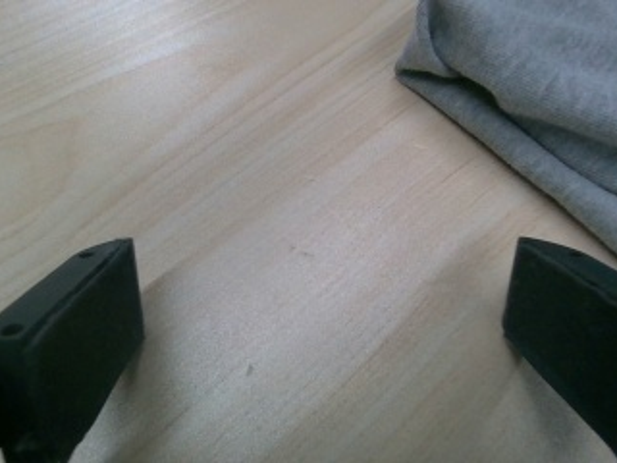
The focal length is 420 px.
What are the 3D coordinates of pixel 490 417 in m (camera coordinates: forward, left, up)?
(0.095, -0.040, -0.041)

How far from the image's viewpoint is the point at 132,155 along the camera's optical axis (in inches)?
4.79

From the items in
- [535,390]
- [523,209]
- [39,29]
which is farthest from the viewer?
[39,29]

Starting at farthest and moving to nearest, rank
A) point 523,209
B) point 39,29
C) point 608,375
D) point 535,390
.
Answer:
point 39,29
point 523,209
point 535,390
point 608,375

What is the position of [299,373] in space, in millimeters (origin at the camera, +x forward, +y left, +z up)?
(96, 2, -33)

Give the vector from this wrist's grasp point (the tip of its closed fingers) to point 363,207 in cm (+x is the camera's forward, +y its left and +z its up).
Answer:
(0.4, -1.3, 1.4)

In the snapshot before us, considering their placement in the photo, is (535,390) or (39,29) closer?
(535,390)

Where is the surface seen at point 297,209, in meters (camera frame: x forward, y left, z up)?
(0.116, 0.003, 0.006)

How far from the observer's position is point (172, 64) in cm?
14.0

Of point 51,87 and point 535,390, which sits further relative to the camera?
point 51,87

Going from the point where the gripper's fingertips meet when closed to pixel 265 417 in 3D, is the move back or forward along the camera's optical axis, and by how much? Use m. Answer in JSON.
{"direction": "back", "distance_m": 0.022}

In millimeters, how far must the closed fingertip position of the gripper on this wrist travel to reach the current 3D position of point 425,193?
36

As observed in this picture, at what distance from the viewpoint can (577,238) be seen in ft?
0.385

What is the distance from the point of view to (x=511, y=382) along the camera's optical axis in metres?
0.099

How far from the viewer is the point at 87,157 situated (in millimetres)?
120

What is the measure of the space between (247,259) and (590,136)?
0.092 meters

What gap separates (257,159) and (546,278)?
0.260 feet

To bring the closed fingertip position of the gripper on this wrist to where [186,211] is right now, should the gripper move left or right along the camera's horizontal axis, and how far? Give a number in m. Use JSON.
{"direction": "left", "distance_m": 0.036}

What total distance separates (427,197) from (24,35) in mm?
150

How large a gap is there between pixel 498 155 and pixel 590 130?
0.95 inches

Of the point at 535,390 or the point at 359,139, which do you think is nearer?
the point at 535,390

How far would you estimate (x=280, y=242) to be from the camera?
0.366 feet

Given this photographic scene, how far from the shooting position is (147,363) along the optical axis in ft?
0.311

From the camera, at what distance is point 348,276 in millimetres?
108

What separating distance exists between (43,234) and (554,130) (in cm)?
14.1

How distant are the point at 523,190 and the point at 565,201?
0.036ft

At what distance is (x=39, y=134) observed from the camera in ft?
0.405
